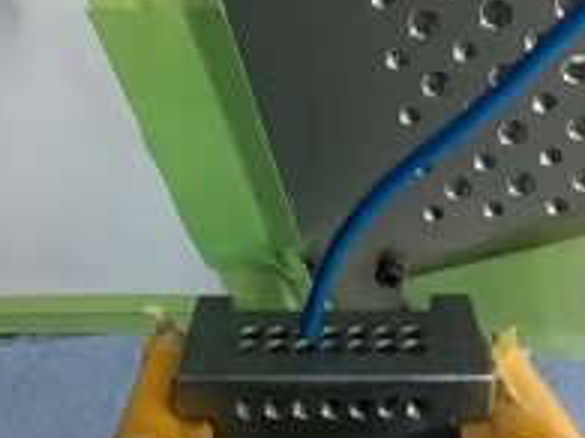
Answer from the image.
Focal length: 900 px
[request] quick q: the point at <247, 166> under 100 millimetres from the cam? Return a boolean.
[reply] false
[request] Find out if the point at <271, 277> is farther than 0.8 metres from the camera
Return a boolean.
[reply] false
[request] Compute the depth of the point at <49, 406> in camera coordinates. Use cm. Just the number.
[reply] 43.3
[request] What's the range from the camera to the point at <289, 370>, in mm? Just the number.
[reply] 115
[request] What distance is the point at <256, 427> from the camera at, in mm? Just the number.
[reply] 117
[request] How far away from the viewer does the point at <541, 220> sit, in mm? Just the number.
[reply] 297
